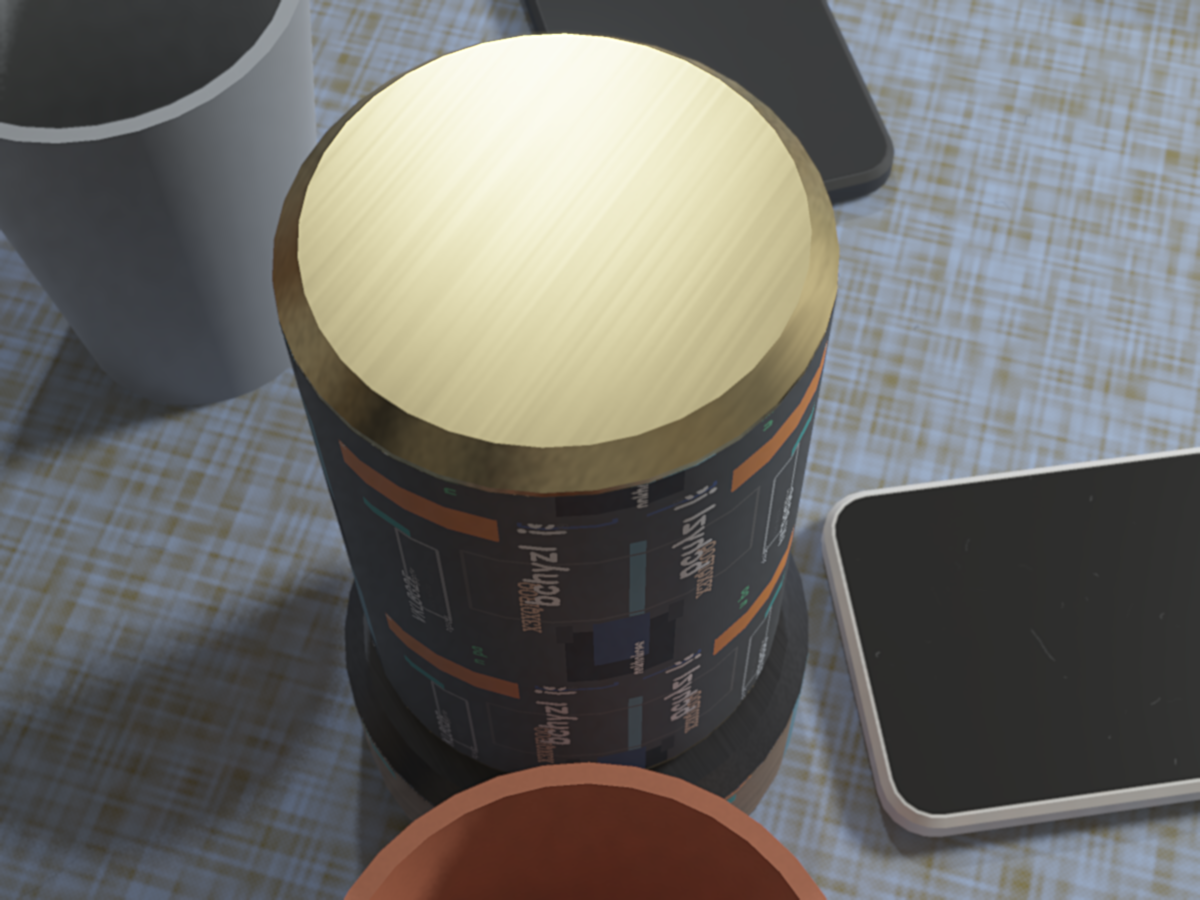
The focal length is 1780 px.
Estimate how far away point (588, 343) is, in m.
0.220
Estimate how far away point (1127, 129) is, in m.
0.423
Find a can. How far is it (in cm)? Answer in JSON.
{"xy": [562, 386], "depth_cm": 21.7}
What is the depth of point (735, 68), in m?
0.423
